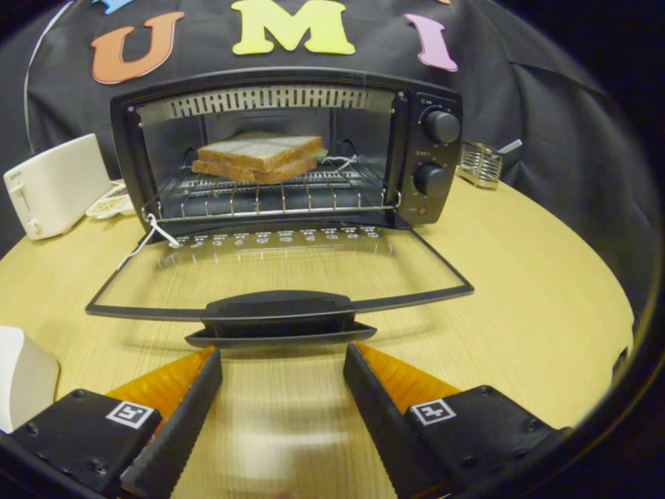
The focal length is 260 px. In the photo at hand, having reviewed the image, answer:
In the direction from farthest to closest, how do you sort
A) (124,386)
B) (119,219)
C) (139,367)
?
(119,219)
(139,367)
(124,386)

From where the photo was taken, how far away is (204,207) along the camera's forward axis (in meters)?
0.232

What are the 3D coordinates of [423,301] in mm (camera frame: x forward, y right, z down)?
(155, 59, 37)

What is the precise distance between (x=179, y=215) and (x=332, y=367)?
211 millimetres

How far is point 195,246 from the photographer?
0.774ft

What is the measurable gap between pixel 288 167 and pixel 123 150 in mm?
159

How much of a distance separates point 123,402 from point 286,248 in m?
0.206

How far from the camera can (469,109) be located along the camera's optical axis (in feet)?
2.245

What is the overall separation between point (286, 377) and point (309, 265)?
0.381 ft

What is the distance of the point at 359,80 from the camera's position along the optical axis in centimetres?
17.1

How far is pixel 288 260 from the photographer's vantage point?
23.0 cm

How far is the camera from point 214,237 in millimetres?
253

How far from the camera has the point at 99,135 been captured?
1.394 feet

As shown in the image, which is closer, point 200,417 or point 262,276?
point 200,417

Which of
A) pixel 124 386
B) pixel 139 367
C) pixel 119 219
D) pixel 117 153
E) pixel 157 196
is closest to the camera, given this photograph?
pixel 124 386

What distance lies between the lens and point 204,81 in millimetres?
146

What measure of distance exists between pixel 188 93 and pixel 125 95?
6.1cm

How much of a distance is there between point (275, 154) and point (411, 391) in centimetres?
22.6

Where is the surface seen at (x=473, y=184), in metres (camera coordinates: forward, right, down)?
(0.504, 0.322, -0.166)

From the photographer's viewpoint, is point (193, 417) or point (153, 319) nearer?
point (193, 417)

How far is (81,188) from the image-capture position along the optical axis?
0.267m

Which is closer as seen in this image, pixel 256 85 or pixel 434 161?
pixel 256 85

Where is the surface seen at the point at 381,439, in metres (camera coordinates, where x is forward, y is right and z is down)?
(0.076, 0.025, 0.086)
